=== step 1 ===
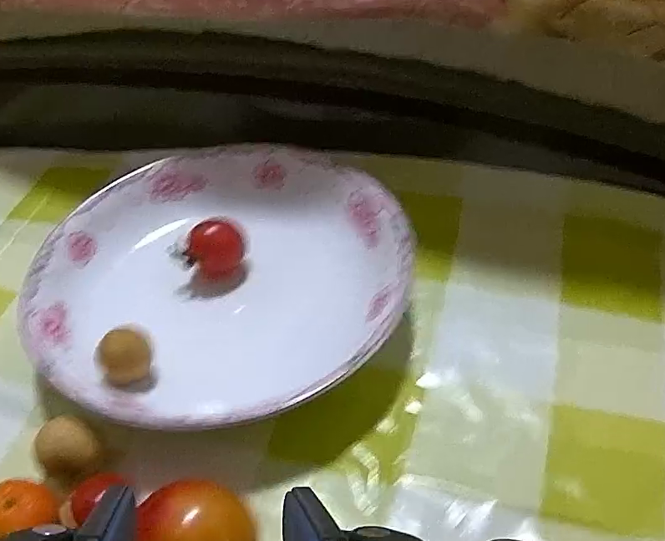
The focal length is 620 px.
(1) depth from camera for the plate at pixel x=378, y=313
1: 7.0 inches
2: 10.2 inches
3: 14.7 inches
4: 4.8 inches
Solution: 2
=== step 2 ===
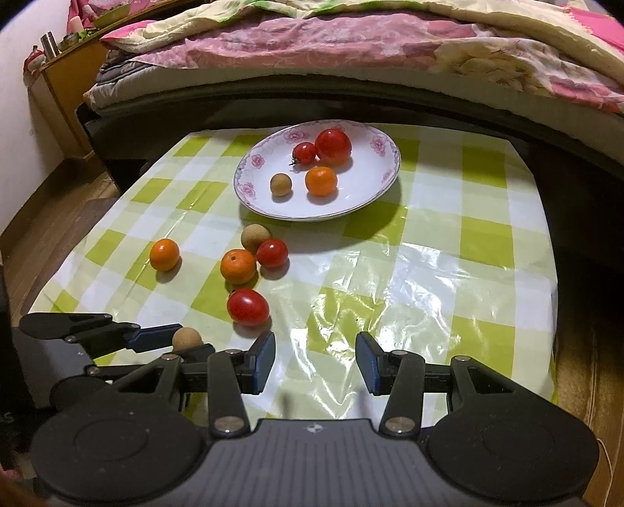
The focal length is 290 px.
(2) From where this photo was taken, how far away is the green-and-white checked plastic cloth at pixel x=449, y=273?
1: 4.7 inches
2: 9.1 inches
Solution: 2
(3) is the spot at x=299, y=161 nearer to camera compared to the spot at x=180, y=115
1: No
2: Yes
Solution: 2
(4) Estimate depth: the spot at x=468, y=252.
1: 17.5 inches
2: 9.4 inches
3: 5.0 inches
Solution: 2
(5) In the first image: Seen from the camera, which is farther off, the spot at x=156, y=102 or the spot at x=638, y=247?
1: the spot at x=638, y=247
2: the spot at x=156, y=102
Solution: 2
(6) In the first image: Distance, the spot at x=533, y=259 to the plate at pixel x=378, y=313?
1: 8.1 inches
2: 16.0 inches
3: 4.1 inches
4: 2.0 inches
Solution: 3
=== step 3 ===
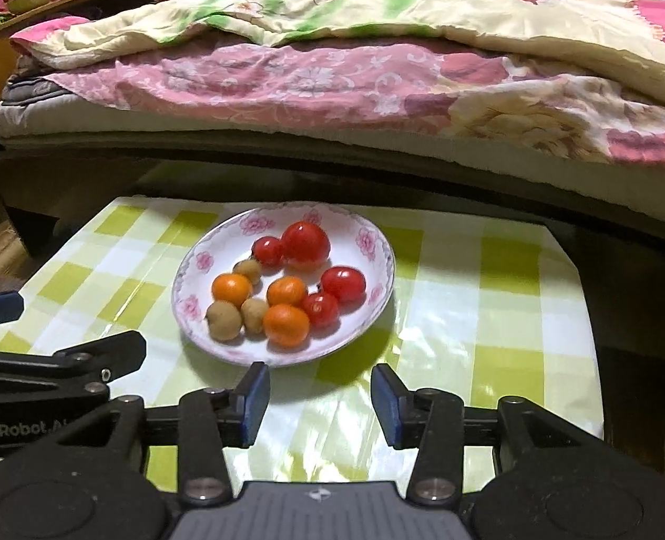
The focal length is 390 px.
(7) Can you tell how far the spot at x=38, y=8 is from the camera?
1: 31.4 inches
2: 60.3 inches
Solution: 1
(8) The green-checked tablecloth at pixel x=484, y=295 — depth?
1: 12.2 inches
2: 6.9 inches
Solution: 1
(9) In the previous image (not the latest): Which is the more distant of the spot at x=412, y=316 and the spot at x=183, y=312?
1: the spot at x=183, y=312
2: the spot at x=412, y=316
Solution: 1
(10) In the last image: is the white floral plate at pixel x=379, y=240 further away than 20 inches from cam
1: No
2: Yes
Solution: 1
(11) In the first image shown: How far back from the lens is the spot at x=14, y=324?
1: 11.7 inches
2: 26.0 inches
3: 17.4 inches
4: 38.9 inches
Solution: 1
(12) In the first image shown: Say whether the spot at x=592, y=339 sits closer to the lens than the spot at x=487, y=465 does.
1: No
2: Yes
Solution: 1
